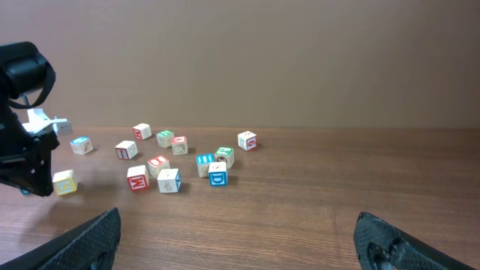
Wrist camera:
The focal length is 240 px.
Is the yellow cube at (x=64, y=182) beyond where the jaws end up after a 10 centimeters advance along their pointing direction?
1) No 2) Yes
2) Yes
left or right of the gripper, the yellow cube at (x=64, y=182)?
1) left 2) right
1) left
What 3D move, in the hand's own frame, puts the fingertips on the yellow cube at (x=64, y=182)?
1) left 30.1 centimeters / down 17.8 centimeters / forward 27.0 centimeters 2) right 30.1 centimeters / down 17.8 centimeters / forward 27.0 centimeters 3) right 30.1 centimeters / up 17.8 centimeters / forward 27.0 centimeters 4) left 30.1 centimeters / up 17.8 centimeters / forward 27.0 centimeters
1) left 30.1 centimeters / down 17.8 centimeters / forward 27.0 centimeters
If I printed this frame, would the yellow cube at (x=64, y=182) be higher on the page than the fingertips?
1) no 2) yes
2) yes
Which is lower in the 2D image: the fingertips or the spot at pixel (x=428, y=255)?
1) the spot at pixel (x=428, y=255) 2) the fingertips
1) the spot at pixel (x=428, y=255)
